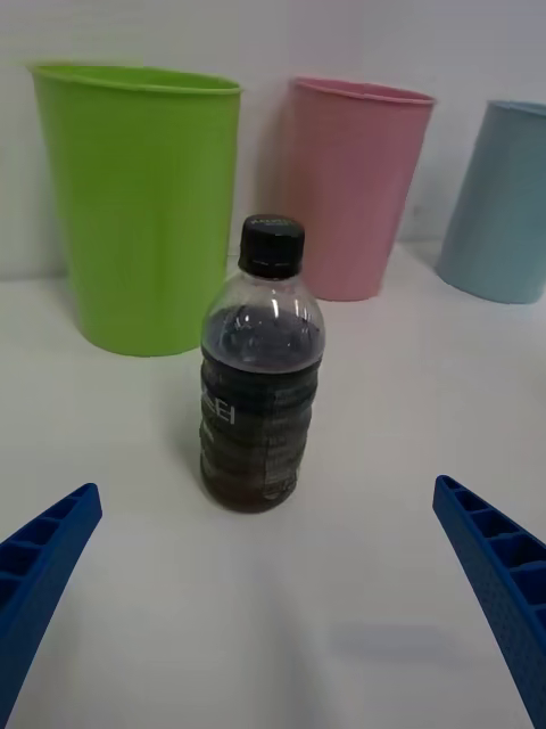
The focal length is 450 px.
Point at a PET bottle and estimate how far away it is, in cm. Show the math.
Pixel: (262, 376)
Endpoints: (201, 354), (317, 374)
Apparent span = √((317 − 201)² + (374 − 354)²) = 118 px
True span ≈ 6.4 cm
Depth = focal length × true span ÷ apparent span = 450 × 6.4 ÷ 118 = 24.4 cm
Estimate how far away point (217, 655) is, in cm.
22.0
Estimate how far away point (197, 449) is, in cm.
33.0
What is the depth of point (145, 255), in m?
0.360
